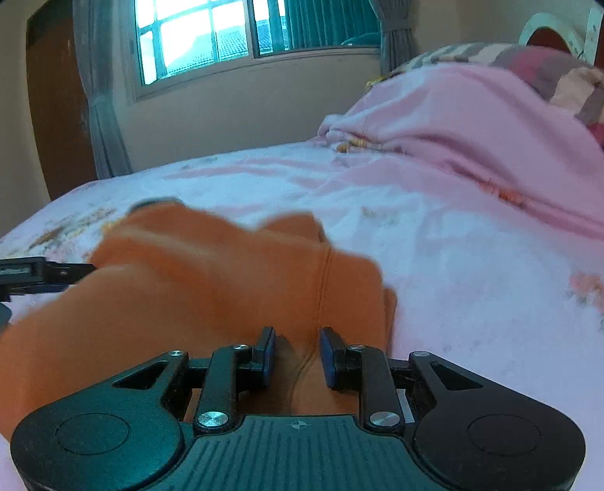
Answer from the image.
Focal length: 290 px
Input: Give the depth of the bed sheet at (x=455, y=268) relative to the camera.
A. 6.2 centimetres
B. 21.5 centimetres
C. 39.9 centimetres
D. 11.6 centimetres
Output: B.
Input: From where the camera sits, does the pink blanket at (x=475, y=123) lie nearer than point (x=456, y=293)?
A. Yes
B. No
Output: B.
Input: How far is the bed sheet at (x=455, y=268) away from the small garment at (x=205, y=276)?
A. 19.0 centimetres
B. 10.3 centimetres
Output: A.
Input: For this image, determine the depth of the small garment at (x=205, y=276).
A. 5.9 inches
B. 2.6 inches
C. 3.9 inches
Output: A.
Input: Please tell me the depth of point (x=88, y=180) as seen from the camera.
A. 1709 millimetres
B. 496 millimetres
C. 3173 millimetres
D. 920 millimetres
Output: A.
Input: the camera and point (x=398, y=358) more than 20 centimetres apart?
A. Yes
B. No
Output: B.
